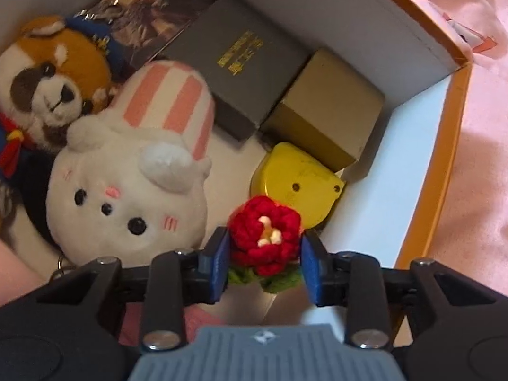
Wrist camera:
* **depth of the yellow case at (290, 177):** 22cm.
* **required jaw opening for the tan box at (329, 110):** 6cm.
